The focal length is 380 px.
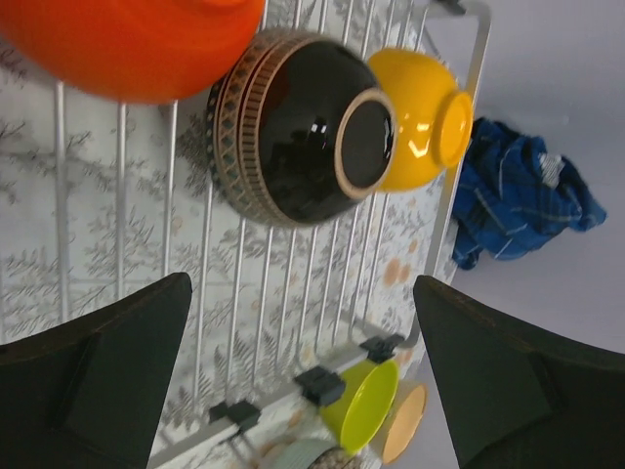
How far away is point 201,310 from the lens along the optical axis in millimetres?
275

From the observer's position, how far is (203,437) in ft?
0.713

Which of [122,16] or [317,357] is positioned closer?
[122,16]

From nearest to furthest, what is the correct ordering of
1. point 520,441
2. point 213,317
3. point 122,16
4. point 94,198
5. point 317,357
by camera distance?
1. point 520,441
2. point 122,16
3. point 94,198
4. point 213,317
5. point 317,357

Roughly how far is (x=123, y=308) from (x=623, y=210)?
744mm

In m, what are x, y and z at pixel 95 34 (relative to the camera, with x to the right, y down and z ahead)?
(-0.064, -0.062, 0.116)

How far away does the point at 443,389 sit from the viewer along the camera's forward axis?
119 millimetres

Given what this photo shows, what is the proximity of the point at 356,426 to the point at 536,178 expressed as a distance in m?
0.375

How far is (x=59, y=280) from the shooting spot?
0.652ft

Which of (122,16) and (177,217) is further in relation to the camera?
(177,217)

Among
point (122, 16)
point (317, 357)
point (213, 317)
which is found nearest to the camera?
point (122, 16)

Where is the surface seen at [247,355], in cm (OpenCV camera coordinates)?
(-4.9, 10.0, 32.7)

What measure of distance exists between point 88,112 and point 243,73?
8.2cm

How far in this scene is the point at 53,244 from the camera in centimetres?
19.2

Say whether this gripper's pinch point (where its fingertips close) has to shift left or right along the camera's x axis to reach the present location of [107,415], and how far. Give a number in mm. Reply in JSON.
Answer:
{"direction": "left", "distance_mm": 45}

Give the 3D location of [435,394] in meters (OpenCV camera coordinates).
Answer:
(0.234, 0.280, 0.683)

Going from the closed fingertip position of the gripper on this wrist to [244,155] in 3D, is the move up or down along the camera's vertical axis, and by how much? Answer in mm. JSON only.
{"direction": "up", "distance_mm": 56}

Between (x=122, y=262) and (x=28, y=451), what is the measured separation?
165mm

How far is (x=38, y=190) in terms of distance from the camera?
0.181m

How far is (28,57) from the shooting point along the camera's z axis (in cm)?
12.8

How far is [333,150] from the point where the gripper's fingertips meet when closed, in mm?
63

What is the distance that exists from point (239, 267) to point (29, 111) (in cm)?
14.0

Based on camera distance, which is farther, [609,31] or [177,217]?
[609,31]

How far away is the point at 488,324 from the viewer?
93 millimetres

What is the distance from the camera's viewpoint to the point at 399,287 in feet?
1.715

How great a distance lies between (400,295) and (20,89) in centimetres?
47.2

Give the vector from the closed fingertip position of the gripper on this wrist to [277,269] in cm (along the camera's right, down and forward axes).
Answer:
(-2.1, 0.8, 17.6)
